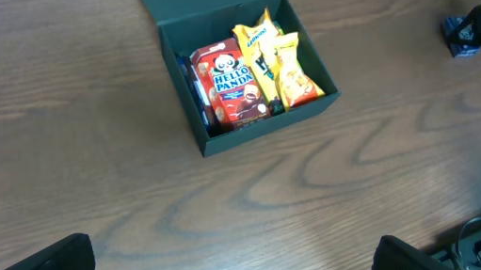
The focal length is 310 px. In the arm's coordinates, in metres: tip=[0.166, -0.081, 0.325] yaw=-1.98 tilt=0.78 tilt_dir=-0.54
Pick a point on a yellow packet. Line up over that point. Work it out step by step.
Yellow packet: pixel (254, 38)
Spot straight below the gripper: (197, 244)
Gap right in the picture ~ 0.069 m
Gap up in the picture ~ 0.289 m
Picture right, in the arm's axes = (cos(yaw), sin(yaw)) = (cos(-1.98), sin(-1.98)) = (-0.398, -0.917)
Picture up, in the arm's axes = (-sin(yaw), cos(yaw)) = (0.917, -0.398)
Move = gap right * picture right + gap up * picture up = 0.069 * (-0.398, -0.917) + 0.289 * (0.917, -0.398) = (0.238, -0.178) m
Target = tip + move = (0.166, -0.081) + (0.238, -0.178) = (0.404, -0.259) m
Length of the move = sqrt(0.238**2 + (-0.178)**2) = 0.297 m
Lined up to begin with (within 0.02 m)? 0.297 >= 0.02, so no
